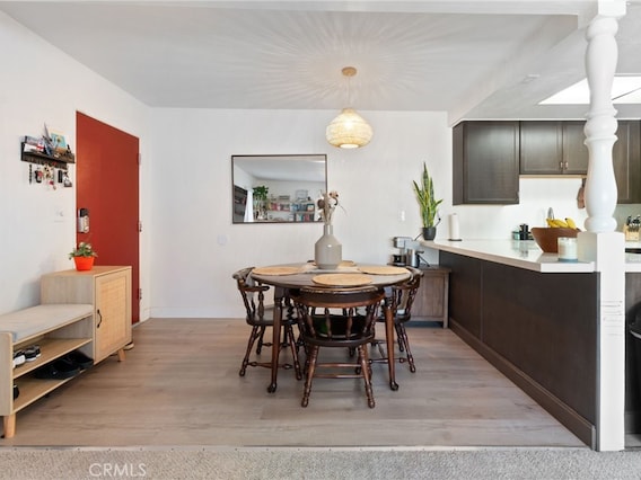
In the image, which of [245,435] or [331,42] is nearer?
[245,435]

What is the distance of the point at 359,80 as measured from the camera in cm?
335

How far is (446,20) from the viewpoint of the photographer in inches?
92.3

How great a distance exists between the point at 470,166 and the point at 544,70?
4.77 ft

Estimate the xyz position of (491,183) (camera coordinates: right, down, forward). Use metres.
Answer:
(1.95, -0.65, 4.08)

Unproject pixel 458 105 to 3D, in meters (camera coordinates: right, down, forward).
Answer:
(1.53, -1.49, 3.97)

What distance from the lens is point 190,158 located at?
14.2ft

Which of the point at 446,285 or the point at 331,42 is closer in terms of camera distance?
the point at 331,42

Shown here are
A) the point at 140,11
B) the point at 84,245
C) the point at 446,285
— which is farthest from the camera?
the point at 446,285

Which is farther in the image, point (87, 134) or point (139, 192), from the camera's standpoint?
point (139, 192)

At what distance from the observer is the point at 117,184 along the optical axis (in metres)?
3.66

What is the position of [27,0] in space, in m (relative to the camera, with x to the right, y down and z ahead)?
(-1.68, -1.38, 2.09)

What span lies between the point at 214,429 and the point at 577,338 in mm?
2067

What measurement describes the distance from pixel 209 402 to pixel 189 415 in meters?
0.16

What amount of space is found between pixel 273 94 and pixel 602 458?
3.77 metres

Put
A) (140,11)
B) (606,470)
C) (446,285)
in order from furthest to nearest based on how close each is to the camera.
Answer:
(446,285) → (140,11) → (606,470)

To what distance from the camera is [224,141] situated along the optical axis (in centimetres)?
431

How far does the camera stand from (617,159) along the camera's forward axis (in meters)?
4.05

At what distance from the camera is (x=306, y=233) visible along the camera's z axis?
171 inches

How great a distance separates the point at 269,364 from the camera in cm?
264

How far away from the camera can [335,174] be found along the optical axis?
4.31 m

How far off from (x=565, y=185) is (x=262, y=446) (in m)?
4.42

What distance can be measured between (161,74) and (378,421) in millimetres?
3354
